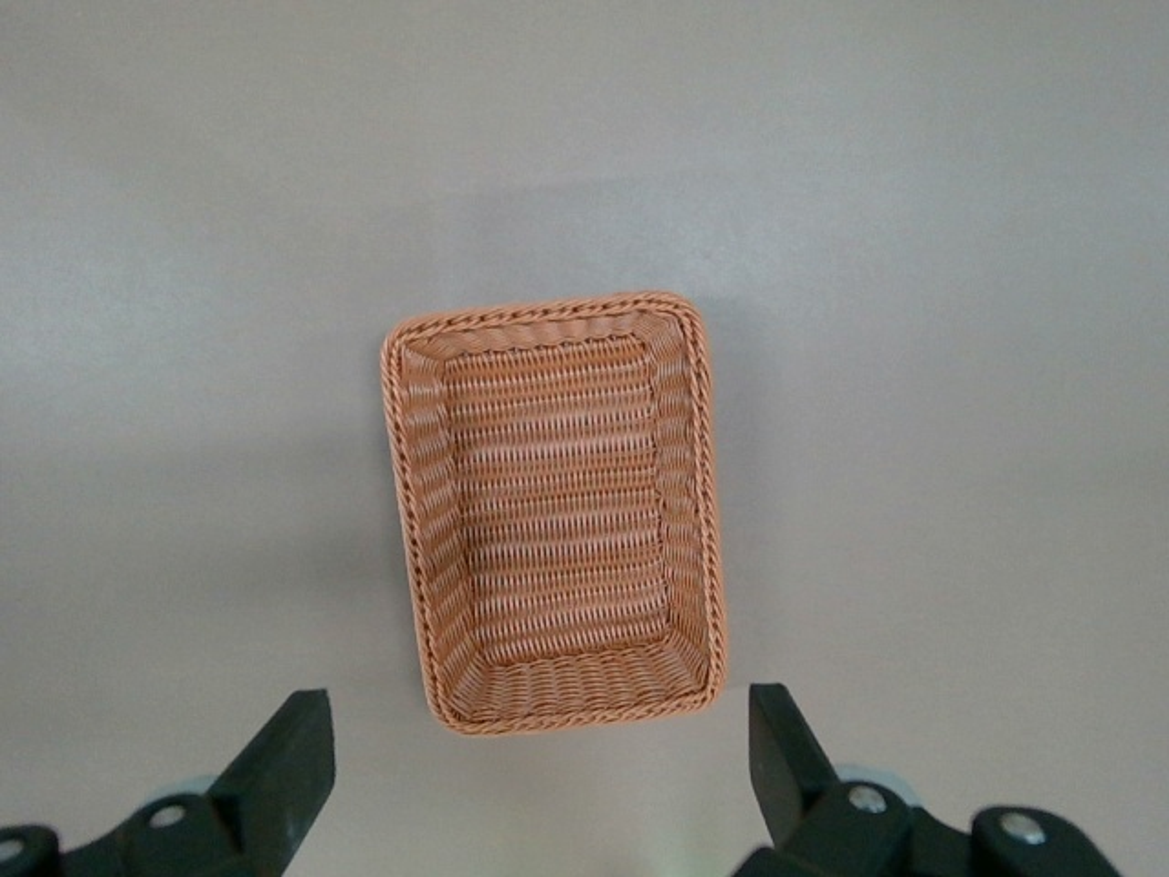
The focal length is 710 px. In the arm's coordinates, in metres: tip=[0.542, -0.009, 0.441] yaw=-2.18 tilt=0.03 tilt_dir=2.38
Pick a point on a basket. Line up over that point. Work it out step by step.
Basket: at (550, 424)
Where the gripper would land: (573, 436)
Gap right in the picture ≈ -0.020 m
Gap up in the picture ≈ 0.011 m
Picture right, in the arm's axes = (cos(yaw), sin(yaw)) = (cos(-2.18), sin(-2.18)) = (-0.572, -0.820)
Picture up, in the arm's axes = (-sin(yaw), cos(yaw)) = (0.820, -0.572)
Move = gap right × picture right + gap up × picture up = -0.020 × (-0.572, -0.820) + 0.011 × (0.820, -0.572) = (0.020, 0.010) m
Goal = tip + move = (0.542, -0.009) + (0.020, 0.010) = (0.562, 0.001) m
Length of the move = √(0.020² + 0.010²) = 0.022 m
Already lined up (within 0.02 m)? 0.022 ≥ 0.02, so no
